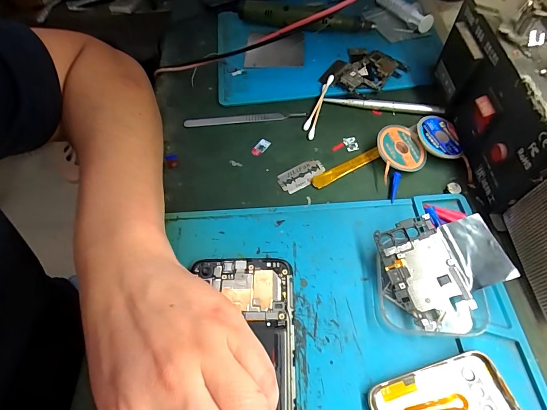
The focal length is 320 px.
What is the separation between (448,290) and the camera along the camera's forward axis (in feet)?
0.66

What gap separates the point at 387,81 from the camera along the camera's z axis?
0.33 meters

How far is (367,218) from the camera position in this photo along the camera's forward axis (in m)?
0.25

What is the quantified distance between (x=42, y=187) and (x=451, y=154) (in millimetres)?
1449

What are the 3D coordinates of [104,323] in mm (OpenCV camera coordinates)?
(-86, 60, 162)

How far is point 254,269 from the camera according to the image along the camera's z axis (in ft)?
0.75

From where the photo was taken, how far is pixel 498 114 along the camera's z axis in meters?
0.22

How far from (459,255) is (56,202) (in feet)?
4.67

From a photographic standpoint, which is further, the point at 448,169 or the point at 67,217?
the point at 67,217

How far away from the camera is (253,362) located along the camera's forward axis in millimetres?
156

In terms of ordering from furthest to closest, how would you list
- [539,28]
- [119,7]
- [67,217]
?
[67,217] > [119,7] > [539,28]

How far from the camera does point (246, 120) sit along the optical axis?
0.31 m

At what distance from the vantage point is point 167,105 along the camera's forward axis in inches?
12.70

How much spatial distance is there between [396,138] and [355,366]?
18.4 cm

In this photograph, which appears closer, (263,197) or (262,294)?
(262,294)

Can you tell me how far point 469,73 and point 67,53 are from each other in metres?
0.33

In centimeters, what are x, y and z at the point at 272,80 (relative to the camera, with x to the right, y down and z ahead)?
(-0.1, -13.1, 33.4)

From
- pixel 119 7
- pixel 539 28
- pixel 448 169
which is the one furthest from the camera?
pixel 119 7

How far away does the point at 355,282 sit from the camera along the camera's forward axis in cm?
22.5

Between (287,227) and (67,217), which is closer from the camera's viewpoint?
(287,227)

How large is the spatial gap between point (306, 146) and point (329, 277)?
0.13 meters

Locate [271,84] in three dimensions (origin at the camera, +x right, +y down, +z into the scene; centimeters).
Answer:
(-0.2, -12.5, 33.0)

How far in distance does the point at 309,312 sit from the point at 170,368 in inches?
4.03
